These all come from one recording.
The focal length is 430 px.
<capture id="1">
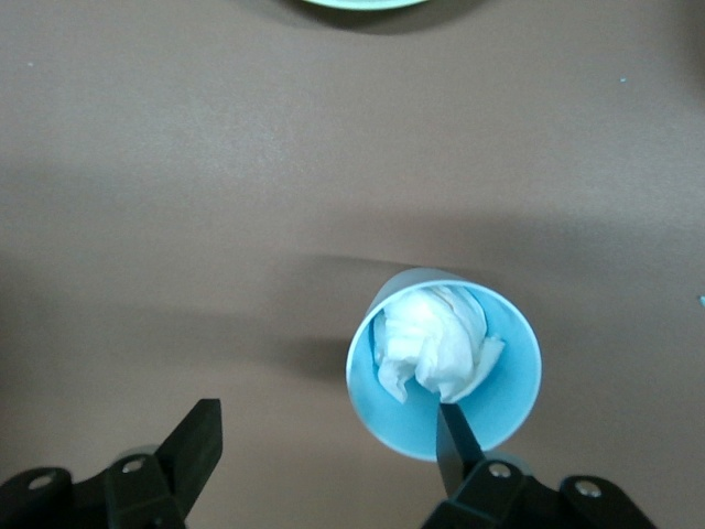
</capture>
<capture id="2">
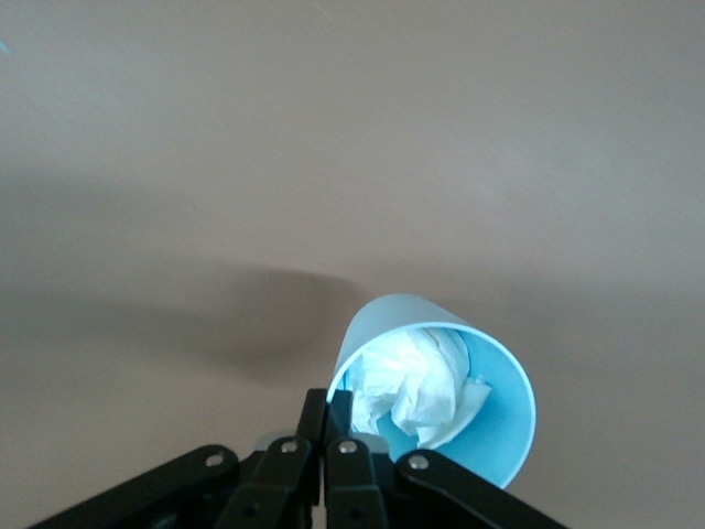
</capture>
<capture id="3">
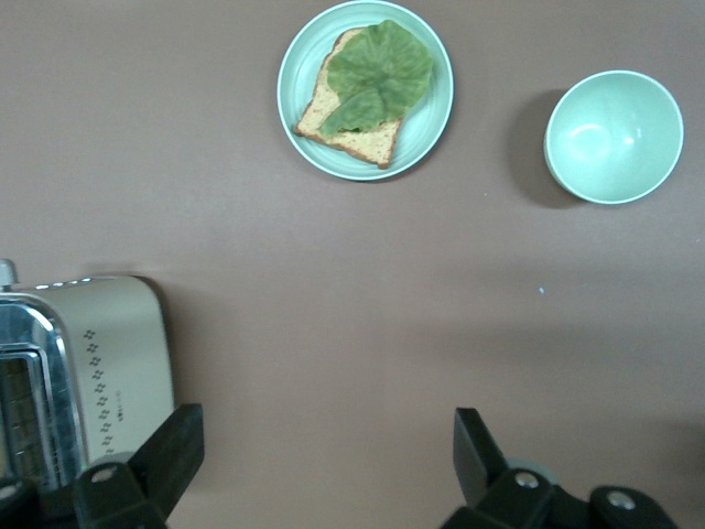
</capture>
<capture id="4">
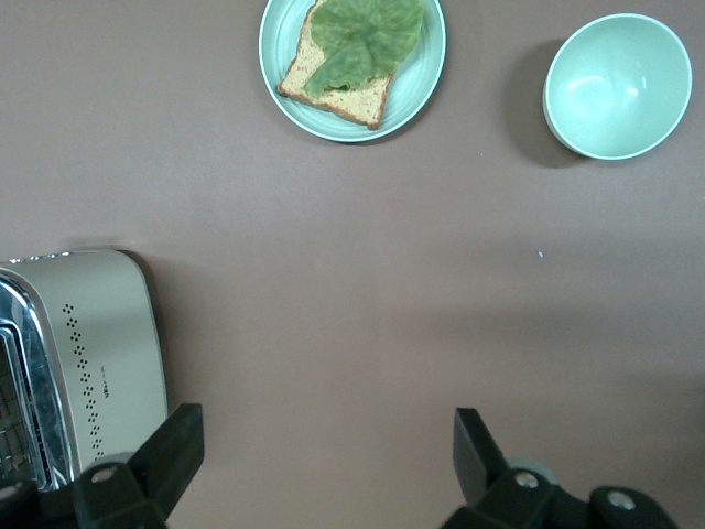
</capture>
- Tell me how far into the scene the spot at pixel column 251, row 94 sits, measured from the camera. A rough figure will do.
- 0.49m
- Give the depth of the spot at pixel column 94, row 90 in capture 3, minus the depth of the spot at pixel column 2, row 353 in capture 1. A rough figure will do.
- 0.26m
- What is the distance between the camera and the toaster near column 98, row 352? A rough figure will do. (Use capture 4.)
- 0.41m
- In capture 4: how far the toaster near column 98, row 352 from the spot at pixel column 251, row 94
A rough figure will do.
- 0.32m
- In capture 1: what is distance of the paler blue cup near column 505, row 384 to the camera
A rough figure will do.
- 0.19m
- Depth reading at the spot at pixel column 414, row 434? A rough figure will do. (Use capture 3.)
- 0.54m
